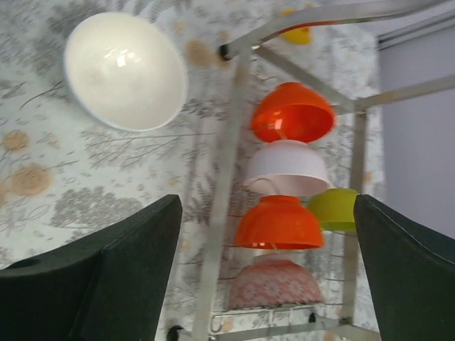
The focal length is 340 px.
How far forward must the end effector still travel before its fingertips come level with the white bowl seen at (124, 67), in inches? It's 9.3 inches.
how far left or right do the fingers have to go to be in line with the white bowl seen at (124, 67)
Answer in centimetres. Something like 16.4 centimetres left.
